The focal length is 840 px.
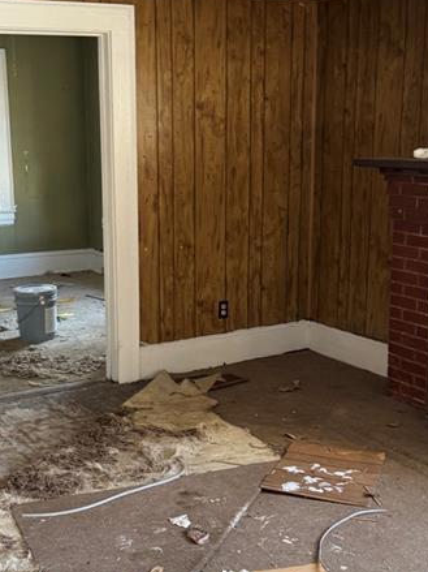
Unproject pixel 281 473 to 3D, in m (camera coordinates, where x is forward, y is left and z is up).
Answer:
(3.77, -0.30, -0.84)

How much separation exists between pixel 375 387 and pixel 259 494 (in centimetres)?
162

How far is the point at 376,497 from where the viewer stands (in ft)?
11.6

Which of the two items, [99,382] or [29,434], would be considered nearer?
[29,434]

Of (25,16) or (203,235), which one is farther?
(203,235)

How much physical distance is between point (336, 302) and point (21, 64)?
13.6 feet

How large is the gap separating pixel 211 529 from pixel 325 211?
287 centimetres

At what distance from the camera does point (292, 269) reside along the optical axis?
5.73 meters

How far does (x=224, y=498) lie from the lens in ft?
11.6

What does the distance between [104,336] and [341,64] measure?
8.31 ft

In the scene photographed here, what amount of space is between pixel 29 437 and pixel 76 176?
4.54m

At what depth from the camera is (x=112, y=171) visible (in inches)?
195

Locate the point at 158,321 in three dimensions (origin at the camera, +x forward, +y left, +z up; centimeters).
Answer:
(526, 35, -22)

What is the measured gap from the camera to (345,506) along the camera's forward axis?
346cm

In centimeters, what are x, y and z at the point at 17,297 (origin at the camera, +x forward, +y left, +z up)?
(596, 140, -8)

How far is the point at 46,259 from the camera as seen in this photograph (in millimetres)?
8324

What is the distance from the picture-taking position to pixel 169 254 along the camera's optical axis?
524 cm

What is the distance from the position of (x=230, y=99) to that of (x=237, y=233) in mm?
850

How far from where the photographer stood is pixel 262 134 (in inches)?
214

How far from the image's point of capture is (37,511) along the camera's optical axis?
3407 mm

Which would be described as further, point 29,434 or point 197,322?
point 197,322
